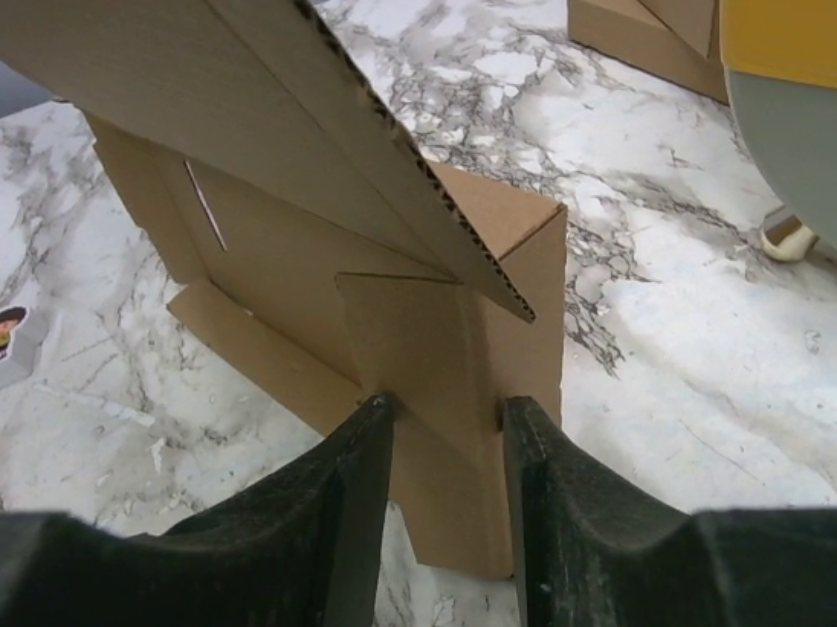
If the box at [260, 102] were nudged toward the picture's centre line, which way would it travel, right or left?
right
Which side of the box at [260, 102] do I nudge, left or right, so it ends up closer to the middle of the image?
left
